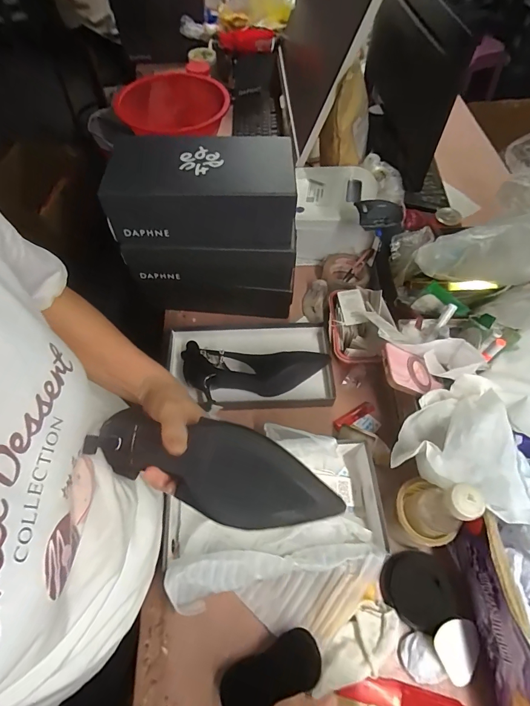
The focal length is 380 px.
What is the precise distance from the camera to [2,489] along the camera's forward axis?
0.762ft

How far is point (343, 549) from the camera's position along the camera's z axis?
1.608 feet

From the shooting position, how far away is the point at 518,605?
417mm

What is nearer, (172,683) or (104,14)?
(172,683)

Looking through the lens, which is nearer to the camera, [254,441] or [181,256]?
[254,441]

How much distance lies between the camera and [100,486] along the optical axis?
34.8 centimetres

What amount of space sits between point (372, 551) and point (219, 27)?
136.5 centimetres

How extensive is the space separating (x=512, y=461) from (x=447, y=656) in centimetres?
25.8

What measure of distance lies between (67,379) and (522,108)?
2.063m

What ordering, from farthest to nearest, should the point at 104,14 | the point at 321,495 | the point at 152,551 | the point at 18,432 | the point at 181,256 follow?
the point at 104,14, the point at 181,256, the point at 152,551, the point at 321,495, the point at 18,432

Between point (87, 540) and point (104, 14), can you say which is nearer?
point (87, 540)

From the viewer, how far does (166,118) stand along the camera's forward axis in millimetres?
1065

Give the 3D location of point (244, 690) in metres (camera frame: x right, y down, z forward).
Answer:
(-0.025, 0.424, 0.474)

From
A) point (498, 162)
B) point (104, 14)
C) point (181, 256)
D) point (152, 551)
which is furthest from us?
point (104, 14)

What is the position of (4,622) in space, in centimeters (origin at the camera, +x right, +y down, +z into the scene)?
(-15.1, 15.7, 21.9)

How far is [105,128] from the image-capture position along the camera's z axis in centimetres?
135.9

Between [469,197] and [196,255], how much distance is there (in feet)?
2.487

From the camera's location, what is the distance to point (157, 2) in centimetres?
105.9

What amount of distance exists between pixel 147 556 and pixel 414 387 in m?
0.423

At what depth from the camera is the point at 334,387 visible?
69.9cm

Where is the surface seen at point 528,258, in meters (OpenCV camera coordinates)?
(0.404, -0.145, 0.580)

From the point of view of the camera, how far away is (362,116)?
0.862m

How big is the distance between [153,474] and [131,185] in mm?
437
